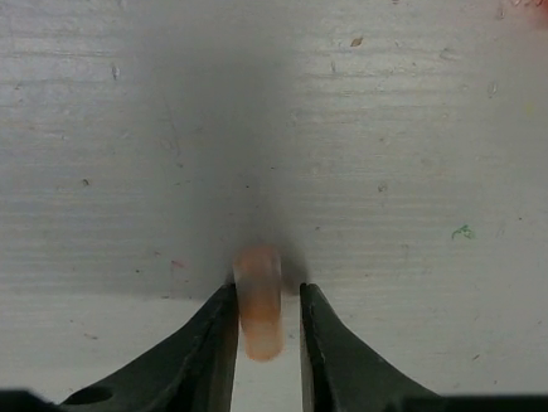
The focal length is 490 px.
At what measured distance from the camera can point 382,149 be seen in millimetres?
124

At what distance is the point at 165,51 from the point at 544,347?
177mm

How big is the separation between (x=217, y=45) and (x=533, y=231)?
4.33 inches

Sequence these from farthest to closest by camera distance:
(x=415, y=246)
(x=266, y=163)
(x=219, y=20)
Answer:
(x=415, y=246), (x=266, y=163), (x=219, y=20)

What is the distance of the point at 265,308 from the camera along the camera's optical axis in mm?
147

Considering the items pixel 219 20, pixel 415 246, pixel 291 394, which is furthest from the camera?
pixel 291 394

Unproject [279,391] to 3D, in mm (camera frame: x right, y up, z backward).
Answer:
(2, -70, -185)

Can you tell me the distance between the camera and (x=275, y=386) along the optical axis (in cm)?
18.2

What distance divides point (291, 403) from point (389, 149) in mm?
115

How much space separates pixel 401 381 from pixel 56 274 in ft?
0.330

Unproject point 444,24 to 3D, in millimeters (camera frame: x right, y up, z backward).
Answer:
(37, 40, -106)

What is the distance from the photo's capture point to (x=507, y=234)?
0.147 metres

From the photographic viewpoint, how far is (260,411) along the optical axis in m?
0.191

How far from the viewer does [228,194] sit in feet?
0.420

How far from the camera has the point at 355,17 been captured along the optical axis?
10.4 cm

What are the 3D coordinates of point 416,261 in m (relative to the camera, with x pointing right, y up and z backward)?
(0.044, -0.017, -0.150)

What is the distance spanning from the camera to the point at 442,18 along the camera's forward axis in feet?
0.345

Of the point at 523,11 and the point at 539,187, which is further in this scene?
the point at 539,187

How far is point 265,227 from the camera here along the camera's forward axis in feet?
0.445

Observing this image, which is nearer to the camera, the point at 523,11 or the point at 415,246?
the point at 523,11

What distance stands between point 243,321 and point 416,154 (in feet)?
0.235

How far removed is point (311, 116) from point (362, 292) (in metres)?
0.066
